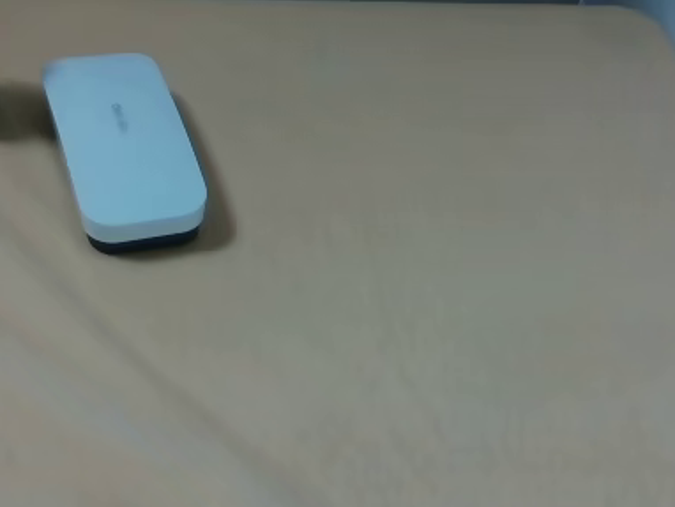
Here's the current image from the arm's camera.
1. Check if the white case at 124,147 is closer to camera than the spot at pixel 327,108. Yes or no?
yes
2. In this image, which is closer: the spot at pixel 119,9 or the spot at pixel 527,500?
spot at pixel 527,500
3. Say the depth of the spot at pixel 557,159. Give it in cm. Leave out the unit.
60.9
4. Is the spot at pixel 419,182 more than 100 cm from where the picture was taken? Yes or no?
no
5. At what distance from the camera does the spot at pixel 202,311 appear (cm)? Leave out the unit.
49.9
